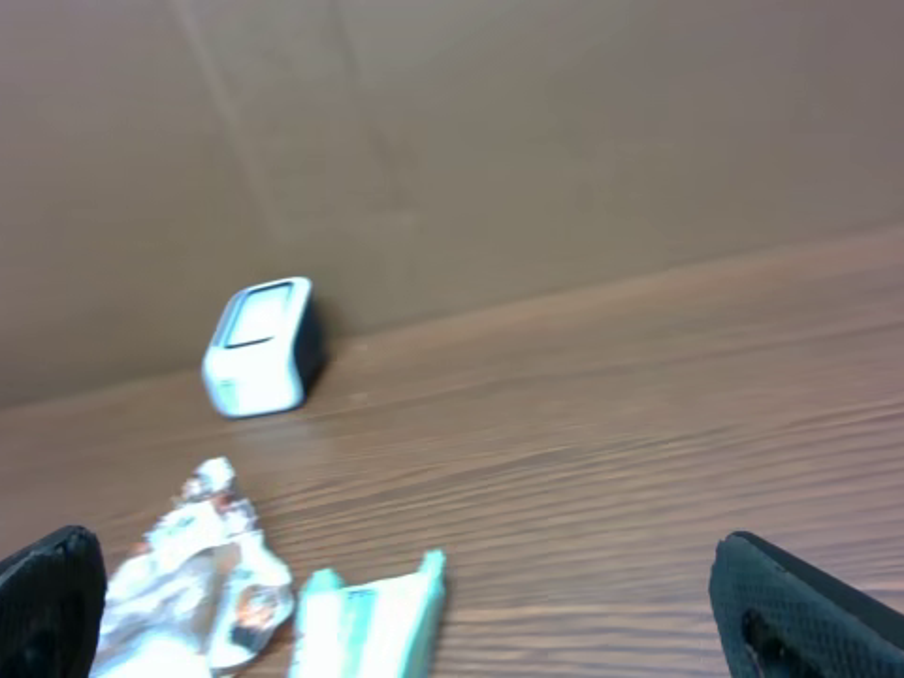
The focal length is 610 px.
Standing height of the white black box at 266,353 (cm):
9
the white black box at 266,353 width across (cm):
12
